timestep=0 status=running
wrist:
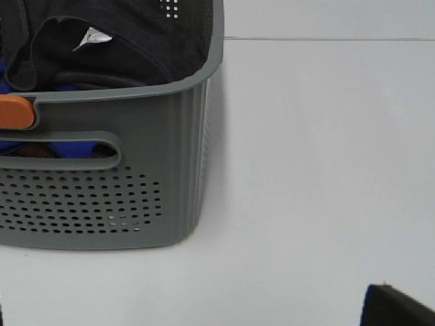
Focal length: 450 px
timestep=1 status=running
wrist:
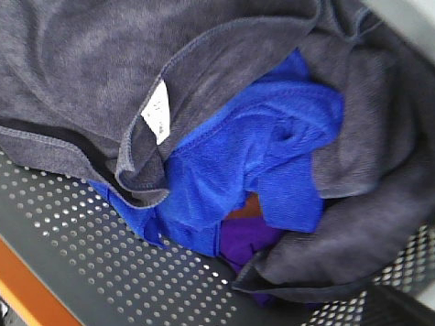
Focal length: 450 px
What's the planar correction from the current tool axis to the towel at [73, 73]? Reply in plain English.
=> The offset is 76 mm left and 41 mm up.
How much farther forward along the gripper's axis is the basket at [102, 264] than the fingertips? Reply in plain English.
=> It's 213 mm.
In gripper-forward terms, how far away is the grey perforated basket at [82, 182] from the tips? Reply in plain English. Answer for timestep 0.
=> I'd say 234 mm.
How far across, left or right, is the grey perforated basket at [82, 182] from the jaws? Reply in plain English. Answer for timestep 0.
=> It comes to 74 mm left.
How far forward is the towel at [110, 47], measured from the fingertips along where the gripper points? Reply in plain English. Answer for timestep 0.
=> I'd say 383 mm.
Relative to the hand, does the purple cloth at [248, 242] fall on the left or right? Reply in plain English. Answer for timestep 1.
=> Right for the purple cloth at [248, 242].
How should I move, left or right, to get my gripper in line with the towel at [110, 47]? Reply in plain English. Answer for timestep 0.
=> Hmm, left.
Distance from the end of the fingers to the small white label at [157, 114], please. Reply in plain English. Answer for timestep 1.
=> Around 177 mm to the small white label at [157, 114].
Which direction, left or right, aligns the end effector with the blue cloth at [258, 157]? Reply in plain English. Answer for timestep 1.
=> Right, judging by the image.
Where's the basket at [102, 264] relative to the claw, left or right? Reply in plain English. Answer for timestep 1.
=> Left!
